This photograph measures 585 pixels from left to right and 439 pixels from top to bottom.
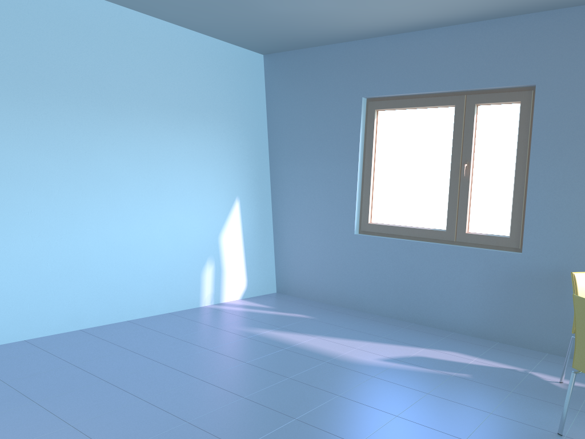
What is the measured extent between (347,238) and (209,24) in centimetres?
228

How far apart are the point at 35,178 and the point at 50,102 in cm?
56

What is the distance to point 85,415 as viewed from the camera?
2.43 m

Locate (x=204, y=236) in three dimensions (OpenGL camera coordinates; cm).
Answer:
(-80, -16, -461)

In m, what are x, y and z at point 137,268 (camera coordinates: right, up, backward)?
(-1.25, -0.40, -4.08)

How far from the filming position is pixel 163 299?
4289 millimetres

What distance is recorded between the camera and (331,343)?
373cm

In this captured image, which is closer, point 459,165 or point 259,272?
point 459,165

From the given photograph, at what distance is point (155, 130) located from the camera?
424 centimetres

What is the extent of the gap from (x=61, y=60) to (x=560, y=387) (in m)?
3.98

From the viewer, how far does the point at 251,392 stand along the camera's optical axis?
279 cm

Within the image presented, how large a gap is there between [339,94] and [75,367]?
3.24 m

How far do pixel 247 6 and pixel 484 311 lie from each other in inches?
119

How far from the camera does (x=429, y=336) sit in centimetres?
402

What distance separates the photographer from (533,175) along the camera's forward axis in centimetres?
377

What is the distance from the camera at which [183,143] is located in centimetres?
447

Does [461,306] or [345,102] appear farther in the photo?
[345,102]

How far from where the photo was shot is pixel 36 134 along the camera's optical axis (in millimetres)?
3465

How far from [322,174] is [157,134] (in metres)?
1.61

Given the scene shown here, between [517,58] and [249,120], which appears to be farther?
[249,120]

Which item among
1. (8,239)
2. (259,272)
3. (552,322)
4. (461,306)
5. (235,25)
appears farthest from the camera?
(259,272)

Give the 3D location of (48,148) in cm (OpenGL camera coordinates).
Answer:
(-170, 49, -352)

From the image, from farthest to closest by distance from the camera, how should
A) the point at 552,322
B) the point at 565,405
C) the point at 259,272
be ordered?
the point at 259,272 → the point at 552,322 → the point at 565,405
